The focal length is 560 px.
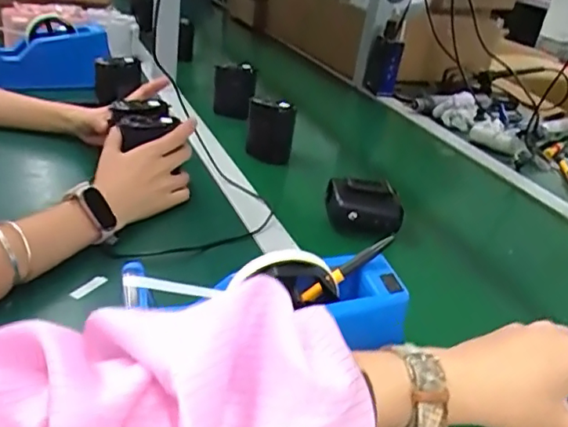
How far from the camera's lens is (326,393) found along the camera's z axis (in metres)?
0.24

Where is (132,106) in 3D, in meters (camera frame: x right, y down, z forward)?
(-0.181, -0.128, 0.665)

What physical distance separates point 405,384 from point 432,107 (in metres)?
0.92

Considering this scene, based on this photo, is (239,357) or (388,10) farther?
(388,10)

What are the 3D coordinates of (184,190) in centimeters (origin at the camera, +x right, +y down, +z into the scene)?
(-11.6, -2.7, 64.8)

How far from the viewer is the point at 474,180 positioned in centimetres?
117.2

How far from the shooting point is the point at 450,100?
1.11m

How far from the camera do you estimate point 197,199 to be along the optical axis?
662mm

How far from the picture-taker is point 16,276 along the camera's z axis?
455mm

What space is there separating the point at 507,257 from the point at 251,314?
0.74 m

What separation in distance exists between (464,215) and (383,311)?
2.913 ft

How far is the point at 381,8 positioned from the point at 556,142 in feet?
1.58

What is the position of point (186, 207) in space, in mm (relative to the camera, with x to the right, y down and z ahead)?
(-114, -7, 653)

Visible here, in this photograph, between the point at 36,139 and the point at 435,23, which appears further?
the point at 435,23

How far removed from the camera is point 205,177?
0.67m

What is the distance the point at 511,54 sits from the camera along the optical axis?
5.361 ft

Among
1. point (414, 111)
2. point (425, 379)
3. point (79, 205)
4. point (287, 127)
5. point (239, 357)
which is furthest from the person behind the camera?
point (414, 111)

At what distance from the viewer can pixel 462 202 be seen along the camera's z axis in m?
1.21

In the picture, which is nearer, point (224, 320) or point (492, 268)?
point (224, 320)

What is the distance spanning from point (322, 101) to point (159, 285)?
1099 millimetres

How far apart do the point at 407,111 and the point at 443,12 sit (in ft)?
1.15

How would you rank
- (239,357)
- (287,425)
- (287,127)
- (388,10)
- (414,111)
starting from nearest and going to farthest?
(287,425), (239,357), (287,127), (414,111), (388,10)

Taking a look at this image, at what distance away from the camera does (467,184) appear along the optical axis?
1191 mm
